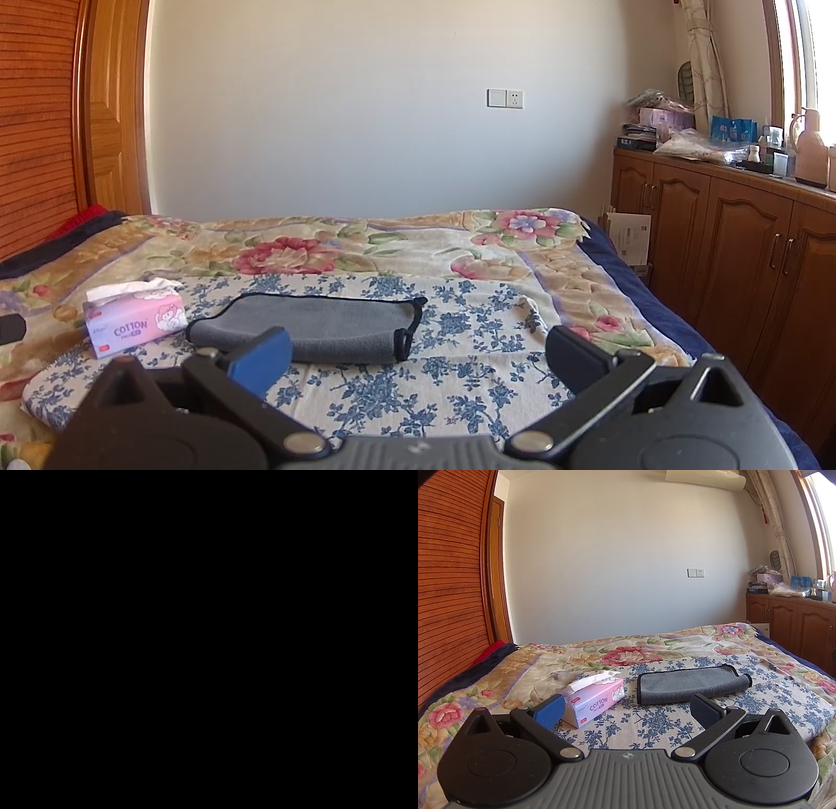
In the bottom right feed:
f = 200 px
<question>How far from the camera would you say the pink cotton tissue pack @ [596, 702] is, in millimetres? Reply in plain English.</question>
<answer>376 mm.</answer>
<question>i need the depth for the spot at pixel [567, 523]
Use millimetres. Reply in plain English.</question>
<answer>The depth is 1438 mm.</answer>
<question>am i right that the spot at pixel [495, 531] is further from camera than the blue-flowered cloth @ [653, 720]
(Y/N)</question>
<answer>Y</answer>
<question>Measure how far the blue-flowered cloth @ [653, 720] and the pink cotton tissue pack @ [596, 702] are from each other. Use millimetres. Reply in plain English.</question>
<answer>119 mm or so.</answer>
<question>How far would I have to move to get from the spot at pixel [703, 643] to the spot at pixel [495, 531] in a straight line, in millimetres? Reply in plain English.</question>
<answer>Best guess: 2026 mm.</answer>
<question>Tell me the distance from the viewpoint to the spot at pixel [703, 643]. Use millimetres. Reply in plain English.</question>
<answer>862 mm from the camera.</answer>
<question>So which is further, the spot at pixel [690, 517] or the spot at pixel [591, 646]? Reply in plain English.</question>
<answer>I'd go with the spot at pixel [690, 517].</answer>
